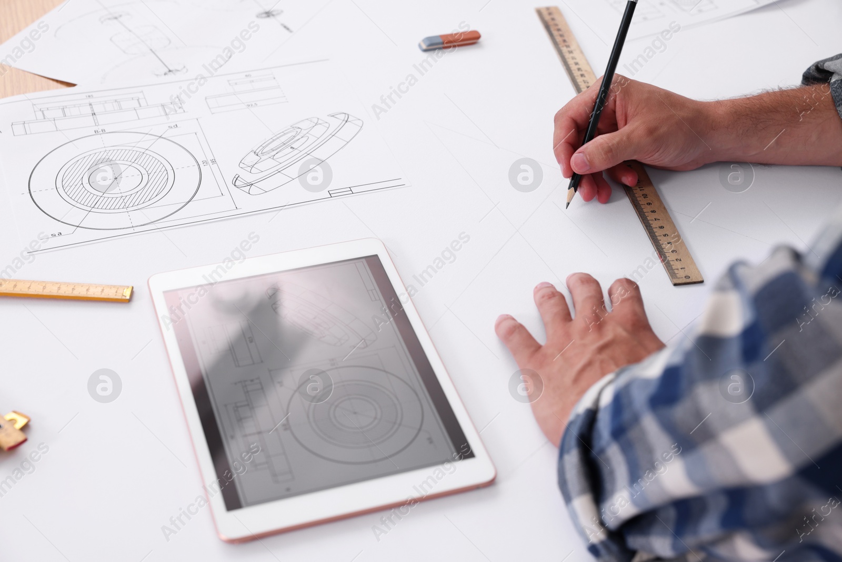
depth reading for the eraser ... 75.8 cm
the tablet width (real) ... 18.2 cm
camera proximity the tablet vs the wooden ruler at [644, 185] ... the tablet
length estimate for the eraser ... 5.4 cm
